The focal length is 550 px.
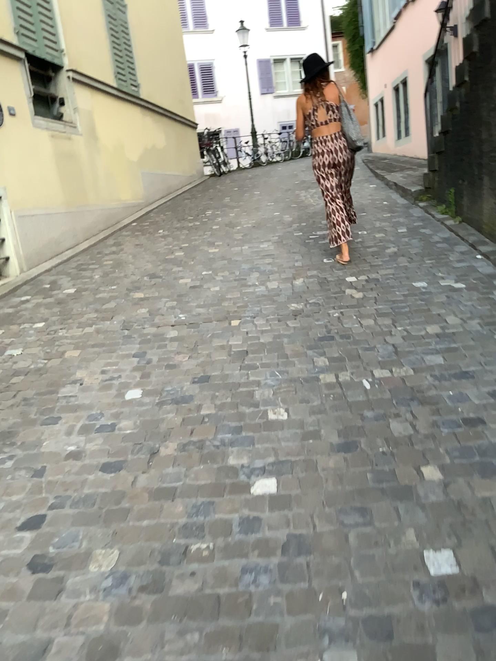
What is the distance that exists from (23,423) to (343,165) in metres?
3.27

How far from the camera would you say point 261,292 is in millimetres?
4168

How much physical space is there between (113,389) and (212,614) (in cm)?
154

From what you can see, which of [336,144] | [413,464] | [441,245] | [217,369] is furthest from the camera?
[441,245]

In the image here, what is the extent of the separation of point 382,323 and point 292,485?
1591mm

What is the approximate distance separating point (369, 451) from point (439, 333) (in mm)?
1211

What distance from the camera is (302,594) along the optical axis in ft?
5.19

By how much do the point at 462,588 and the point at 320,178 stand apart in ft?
12.0

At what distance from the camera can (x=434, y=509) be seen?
1.84 m

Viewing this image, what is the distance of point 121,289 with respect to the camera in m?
4.61

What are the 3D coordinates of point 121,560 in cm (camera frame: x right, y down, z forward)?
(-40, 76, 176)

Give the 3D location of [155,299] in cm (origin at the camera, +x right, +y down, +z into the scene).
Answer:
(-71, -18, 425)

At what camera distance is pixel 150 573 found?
67.0 inches

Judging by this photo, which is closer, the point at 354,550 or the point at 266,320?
the point at 354,550

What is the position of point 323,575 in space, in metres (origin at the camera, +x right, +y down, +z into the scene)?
(0.22, 0.75, 1.63)

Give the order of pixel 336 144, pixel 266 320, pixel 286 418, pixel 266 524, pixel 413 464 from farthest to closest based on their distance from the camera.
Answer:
pixel 336 144
pixel 266 320
pixel 286 418
pixel 413 464
pixel 266 524

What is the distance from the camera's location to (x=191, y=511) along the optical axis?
1.95 m

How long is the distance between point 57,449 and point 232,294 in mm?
2066

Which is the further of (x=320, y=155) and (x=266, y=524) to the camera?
(x=320, y=155)

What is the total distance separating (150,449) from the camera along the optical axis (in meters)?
2.34

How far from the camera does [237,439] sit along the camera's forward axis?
2363 mm

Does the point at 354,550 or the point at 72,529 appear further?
the point at 72,529

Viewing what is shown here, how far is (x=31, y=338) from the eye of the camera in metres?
3.72
